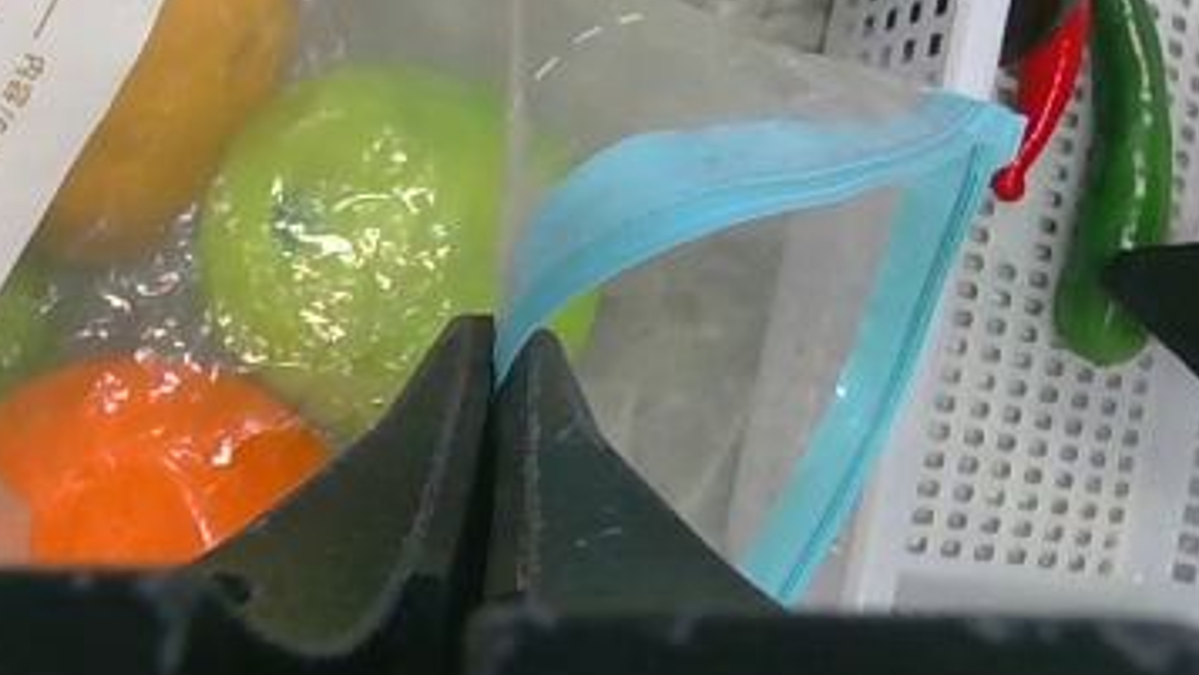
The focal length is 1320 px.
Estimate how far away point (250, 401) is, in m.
0.230
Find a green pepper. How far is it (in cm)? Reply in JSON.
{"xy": [1123, 213], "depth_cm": 43.4}
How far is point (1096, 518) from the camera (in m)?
0.470
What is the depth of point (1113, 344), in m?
0.437
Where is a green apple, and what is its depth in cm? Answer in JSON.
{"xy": [354, 203], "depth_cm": 24.4}
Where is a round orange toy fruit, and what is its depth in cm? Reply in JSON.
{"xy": [206, 72], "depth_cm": 24.4}
